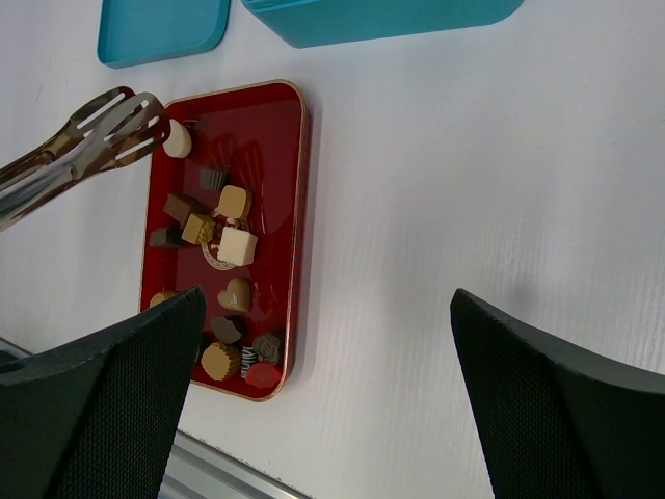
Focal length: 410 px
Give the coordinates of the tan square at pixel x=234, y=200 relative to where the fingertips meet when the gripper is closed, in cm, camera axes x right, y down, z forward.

-7.7, -5.7, 17.6

